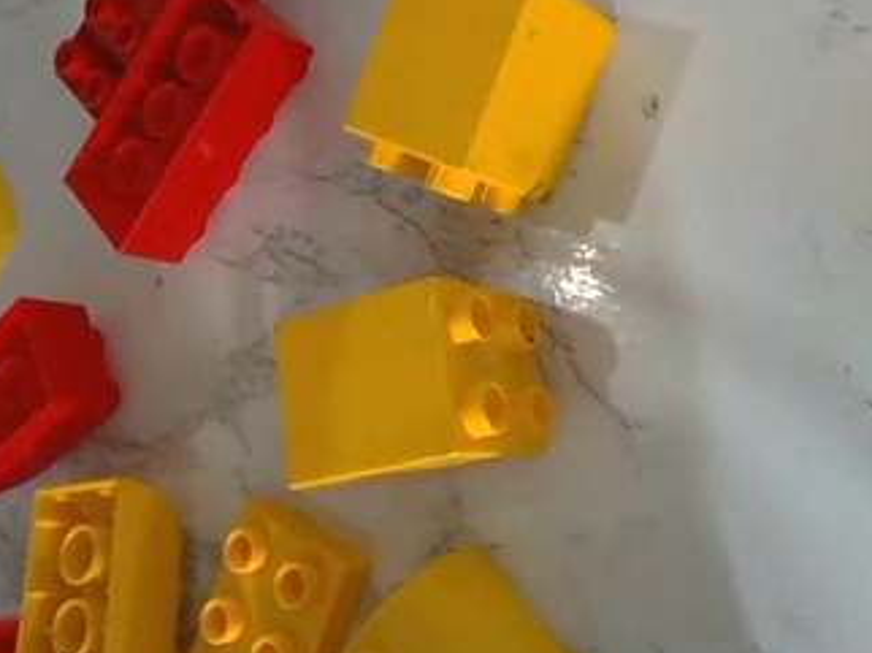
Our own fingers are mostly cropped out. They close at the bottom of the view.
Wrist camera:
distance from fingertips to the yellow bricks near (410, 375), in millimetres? 95 millimeters.
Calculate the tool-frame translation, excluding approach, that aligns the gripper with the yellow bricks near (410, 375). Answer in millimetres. 15 millimeters to the left, then 31 millimeters down.
